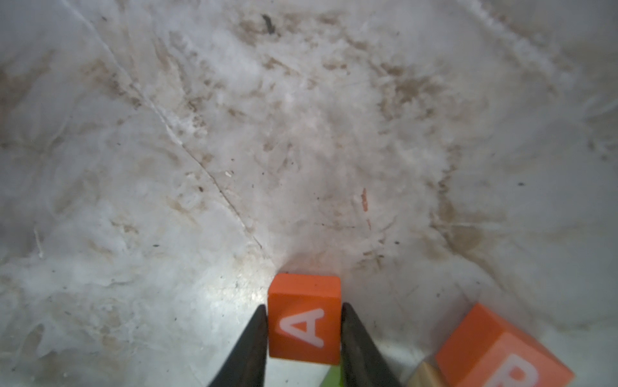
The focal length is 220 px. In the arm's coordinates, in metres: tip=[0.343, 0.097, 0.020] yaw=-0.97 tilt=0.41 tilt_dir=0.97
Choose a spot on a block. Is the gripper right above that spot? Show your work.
Block: at (303, 297)
Spot straight below the gripper: (305, 315)
Error right in the image ≈ 0.000 m
Error up in the image ≈ 0.012 m
Image right, in the arm's axes = (cos(yaw), sin(yaw)) = (cos(-0.97), sin(-0.97)) = (0.565, -0.825)
Image up, in the arm's axes = (-sin(yaw), cos(yaw)) = (0.825, 0.565)
Move = error right * image right + error up * image up = 0.000 * (0.565, -0.825) + 0.012 * (0.825, 0.565) = (0.010, 0.007) m
Target = tip + move = (0.343, 0.097) + (0.010, 0.007) = (0.353, 0.104) m
Length of the move = sqrt(0.010^2 + 0.007^2) = 0.012 m
Lined up (within 0.02 m)? 0.012 < 0.02, so yes
